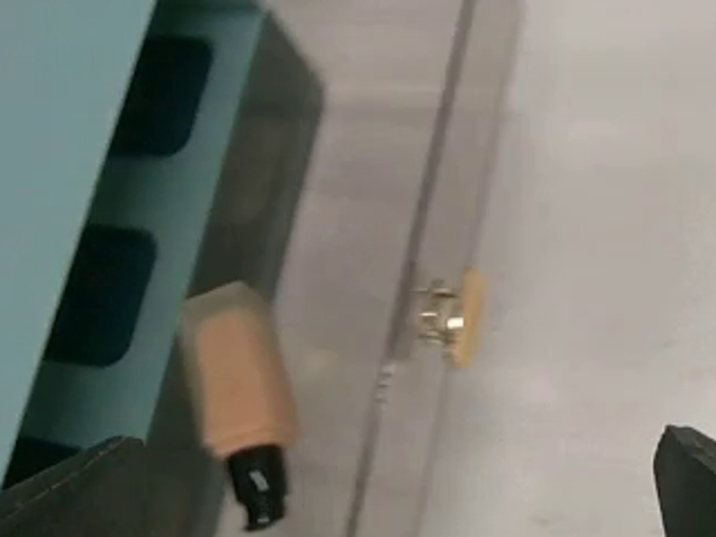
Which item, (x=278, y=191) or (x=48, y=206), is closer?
(x=48, y=206)

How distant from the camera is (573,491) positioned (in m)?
0.406

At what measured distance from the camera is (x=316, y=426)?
0.466 m

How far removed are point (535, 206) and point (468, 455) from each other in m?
0.137

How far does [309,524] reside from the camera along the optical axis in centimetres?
44.7

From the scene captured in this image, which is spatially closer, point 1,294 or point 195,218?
point 1,294

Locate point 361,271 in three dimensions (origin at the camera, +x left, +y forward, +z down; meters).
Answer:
(-0.003, 0.491, 0.002)

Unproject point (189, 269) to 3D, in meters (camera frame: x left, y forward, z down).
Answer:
(0.079, 0.425, 0.001)

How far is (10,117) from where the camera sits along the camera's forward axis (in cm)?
39.4

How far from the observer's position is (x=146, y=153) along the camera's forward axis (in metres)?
0.457

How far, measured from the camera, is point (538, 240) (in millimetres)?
461

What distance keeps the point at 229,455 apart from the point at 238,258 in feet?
0.454

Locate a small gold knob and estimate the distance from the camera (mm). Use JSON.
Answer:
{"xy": [466, 316], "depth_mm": 328}

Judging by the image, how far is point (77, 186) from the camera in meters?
0.366

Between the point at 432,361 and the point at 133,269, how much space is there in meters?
0.170

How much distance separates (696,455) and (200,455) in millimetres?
352

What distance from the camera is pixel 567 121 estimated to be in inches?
18.89

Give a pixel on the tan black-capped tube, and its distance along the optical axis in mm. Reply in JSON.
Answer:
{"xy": [242, 388], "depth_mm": 356}

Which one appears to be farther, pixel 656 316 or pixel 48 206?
pixel 656 316

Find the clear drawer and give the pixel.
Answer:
[450,63]
